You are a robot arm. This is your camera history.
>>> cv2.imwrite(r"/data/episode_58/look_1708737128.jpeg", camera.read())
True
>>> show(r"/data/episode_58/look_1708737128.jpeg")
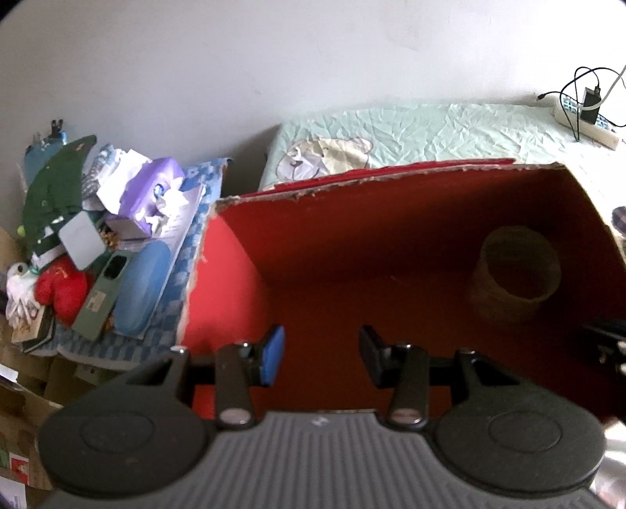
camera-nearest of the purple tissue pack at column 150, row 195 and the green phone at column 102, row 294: green phone
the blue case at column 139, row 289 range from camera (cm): 34
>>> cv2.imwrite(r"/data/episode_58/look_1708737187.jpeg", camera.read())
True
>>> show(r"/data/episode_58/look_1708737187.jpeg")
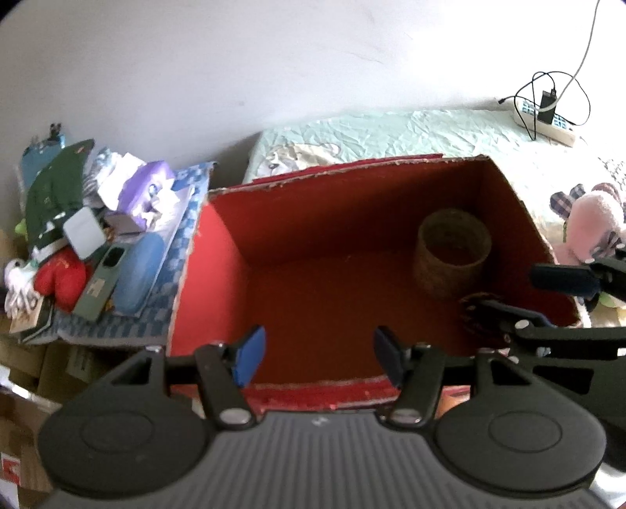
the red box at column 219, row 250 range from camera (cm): 29
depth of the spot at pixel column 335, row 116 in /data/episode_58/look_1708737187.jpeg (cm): 59
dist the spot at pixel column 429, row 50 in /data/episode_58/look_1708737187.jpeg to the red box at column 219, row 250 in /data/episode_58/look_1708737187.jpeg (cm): 56
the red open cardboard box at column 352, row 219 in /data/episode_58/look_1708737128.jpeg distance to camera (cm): 23
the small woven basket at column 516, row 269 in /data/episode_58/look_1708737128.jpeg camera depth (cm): 25
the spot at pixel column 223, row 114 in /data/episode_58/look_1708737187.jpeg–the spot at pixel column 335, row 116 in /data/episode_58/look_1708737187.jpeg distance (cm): 26
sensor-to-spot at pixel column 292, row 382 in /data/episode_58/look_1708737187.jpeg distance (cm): 28
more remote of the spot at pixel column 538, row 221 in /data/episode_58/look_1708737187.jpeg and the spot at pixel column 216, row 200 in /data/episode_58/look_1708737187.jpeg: spot at pixel column 538, row 221 in /data/episode_58/look_1708737187.jpeg
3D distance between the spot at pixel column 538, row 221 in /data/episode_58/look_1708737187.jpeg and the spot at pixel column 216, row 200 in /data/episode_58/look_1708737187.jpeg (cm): 44
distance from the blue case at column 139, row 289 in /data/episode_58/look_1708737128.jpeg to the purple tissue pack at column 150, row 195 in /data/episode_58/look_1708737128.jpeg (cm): 18
